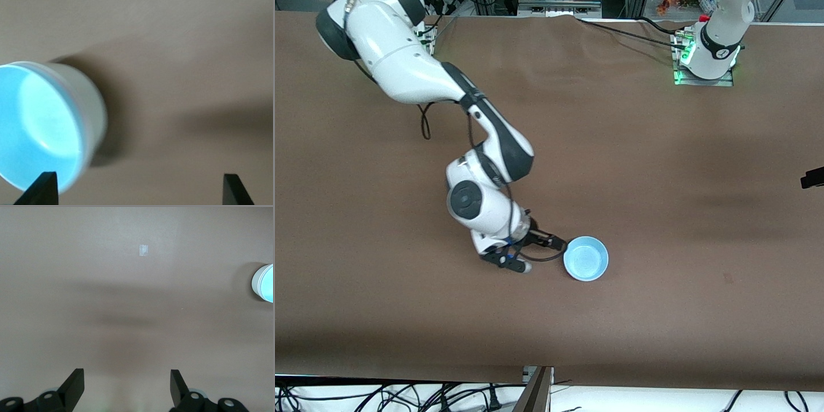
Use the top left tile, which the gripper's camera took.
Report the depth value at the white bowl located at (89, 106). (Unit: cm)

25.1 cm

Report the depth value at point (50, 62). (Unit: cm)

29.3 cm

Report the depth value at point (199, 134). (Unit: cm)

24.8 cm

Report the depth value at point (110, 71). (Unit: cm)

26.7 cm

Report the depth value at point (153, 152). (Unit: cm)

27.4 cm

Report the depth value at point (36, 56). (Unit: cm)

29.8 cm

